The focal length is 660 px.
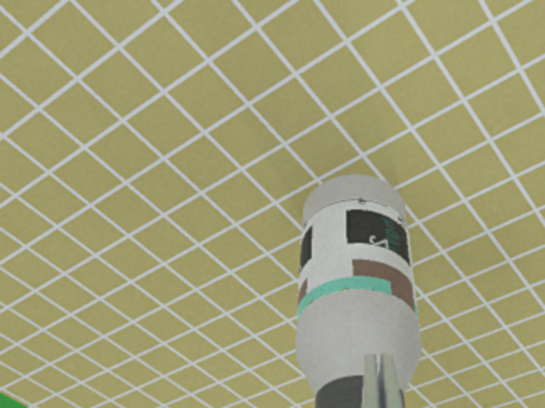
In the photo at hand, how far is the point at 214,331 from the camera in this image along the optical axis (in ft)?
1.14

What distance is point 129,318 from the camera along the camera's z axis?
344 mm

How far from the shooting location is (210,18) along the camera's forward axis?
0.23 metres

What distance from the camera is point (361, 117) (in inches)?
9.94

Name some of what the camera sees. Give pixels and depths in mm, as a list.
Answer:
- bottle (354, 300): 220 mm

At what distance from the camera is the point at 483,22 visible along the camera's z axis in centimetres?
22.3

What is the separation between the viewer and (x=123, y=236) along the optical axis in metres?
0.30

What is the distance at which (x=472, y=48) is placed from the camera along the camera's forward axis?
23.0cm
